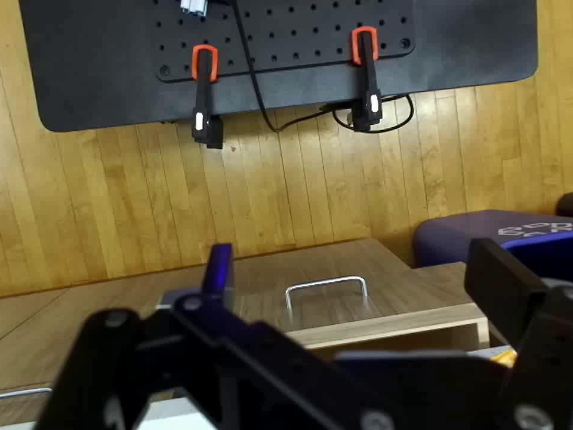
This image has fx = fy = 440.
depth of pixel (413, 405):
85 mm
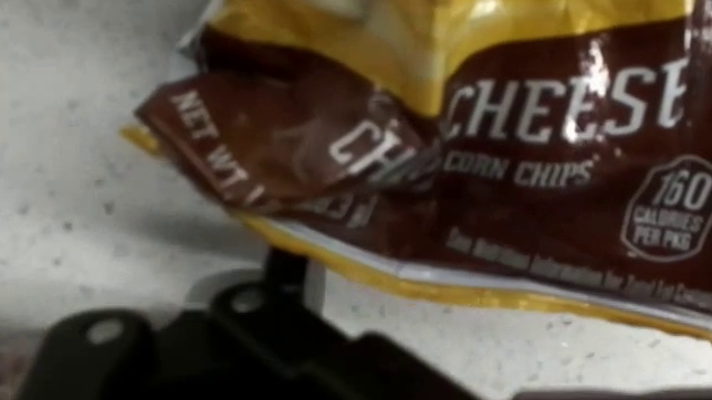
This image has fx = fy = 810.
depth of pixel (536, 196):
118 mm
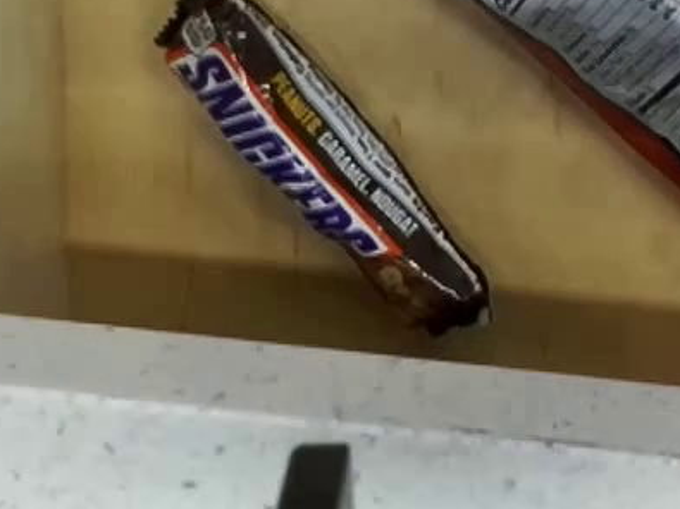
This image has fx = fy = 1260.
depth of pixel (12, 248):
361 mm
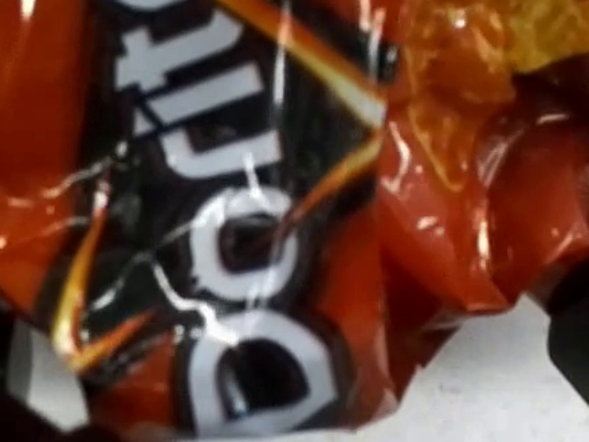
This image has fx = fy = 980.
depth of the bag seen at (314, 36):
114 mm
